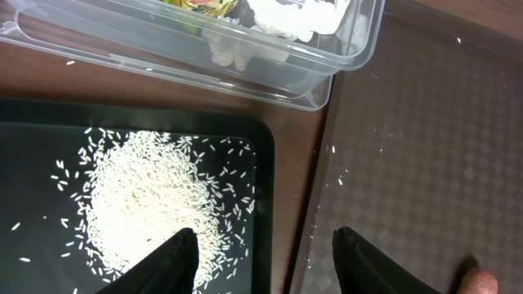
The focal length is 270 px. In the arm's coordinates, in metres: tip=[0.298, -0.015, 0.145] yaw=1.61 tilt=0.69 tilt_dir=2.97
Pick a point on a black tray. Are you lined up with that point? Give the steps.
Black tray: at (42, 126)
Where the gripper would land if it went straight down: (232, 219)
Error right in the picture: about -0.171 m
Error up in the picture: about 0.078 m
Picture right, in the arm's axes = (cos(yaw), sin(yaw)) = (cos(1.61), sin(1.61)) = (-0.039, 0.999)
Picture up, in the arm's axes = (-sin(yaw), cos(yaw)) = (-0.999, -0.039)
Move = error right * picture right + error up * picture up = -0.171 * (-0.039, 0.999) + 0.078 * (-0.999, -0.039) = (-0.071, -0.174) m
Target = tip + move = (0.298, -0.015) + (-0.071, -0.174) = (0.227, -0.189) m
Length of the move = sqrt((-0.071)^2 + (-0.174)^2) = 0.188 m
Lined up (within 0.02 m)? 0.188 >= 0.02, so no
